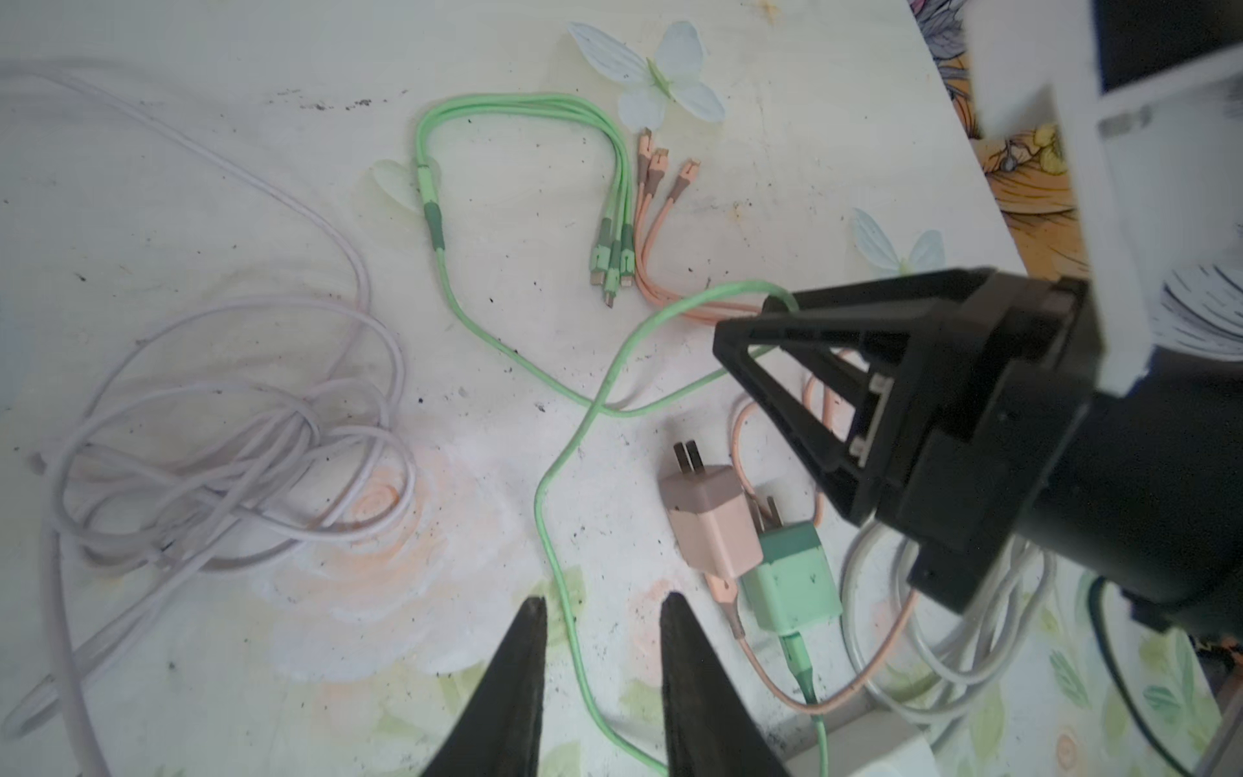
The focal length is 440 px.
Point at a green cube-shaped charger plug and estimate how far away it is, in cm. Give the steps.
Location: (787, 586)
Opposite edges: (745, 595), (828, 565)
Apparent span = sqrt((828 - 745)^2 + (595 - 565)^2) = 88 px
Physical span: about 4.7 cm
Depth = focal length * physical span / apparent span = 440 * 4.7 / 88 = 23.5 cm
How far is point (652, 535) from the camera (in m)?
0.24
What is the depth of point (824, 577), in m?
0.23
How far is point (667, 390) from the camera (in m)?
0.26
